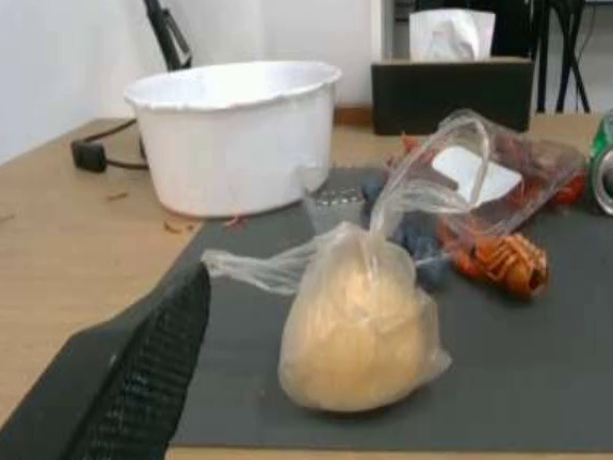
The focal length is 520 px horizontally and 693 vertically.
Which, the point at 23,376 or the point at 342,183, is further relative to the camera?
the point at 342,183

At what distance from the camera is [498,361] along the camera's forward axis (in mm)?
308

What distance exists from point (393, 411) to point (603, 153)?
0.317 meters

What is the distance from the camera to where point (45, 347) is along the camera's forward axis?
0.383 metres

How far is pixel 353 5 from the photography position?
775 millimetres

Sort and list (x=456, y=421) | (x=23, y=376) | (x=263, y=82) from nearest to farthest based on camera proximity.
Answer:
(x=456, y=421), (x=23, y=376), (x=263, y=82)

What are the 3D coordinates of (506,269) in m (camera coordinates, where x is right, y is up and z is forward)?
(0.142, -0.021, 0.355)

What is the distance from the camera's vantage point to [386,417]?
28.3 cm

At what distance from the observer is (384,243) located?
0.978ft

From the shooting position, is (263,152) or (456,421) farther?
(263,152)

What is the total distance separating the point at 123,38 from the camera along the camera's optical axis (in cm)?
89.9

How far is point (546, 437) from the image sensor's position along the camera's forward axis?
0.836 feet

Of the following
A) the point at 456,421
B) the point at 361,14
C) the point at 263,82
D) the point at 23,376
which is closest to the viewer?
the point at 456,421

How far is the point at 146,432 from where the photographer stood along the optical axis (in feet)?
0.308

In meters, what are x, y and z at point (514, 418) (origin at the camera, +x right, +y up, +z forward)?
(0.112, -0.076, 0.269)

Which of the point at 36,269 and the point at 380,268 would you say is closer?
the point at 380,268

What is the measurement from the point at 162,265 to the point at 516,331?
0.295 meters

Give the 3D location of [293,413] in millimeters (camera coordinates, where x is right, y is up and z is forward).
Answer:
(-6, -76, 294)

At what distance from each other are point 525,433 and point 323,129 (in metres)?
0.339

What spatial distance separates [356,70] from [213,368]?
55.1cm

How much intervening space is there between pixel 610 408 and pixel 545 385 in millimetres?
35

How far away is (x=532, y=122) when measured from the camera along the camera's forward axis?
77.3 centimetres

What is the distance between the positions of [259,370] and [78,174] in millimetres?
462
